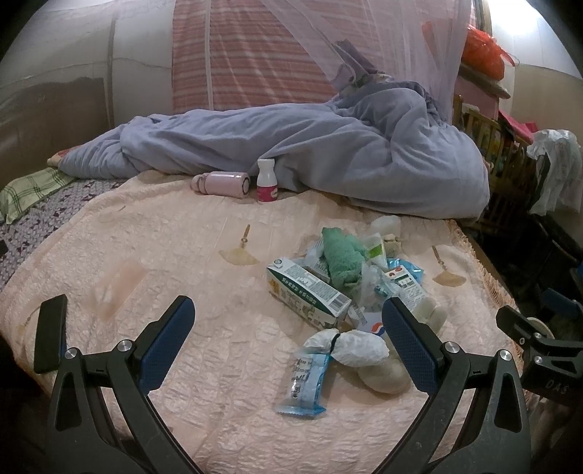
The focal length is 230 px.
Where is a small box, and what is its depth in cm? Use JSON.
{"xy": [408, 284], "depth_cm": 26.5}
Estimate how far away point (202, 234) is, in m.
0.417
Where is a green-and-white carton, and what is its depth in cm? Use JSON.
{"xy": [310, 292], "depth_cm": 26.3}
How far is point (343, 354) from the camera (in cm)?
20.4
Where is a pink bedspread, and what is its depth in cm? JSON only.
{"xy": [182, 277], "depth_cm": 32.7}
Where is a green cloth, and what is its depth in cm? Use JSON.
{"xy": [343, 255], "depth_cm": 30.2}
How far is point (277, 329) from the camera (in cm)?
26.8
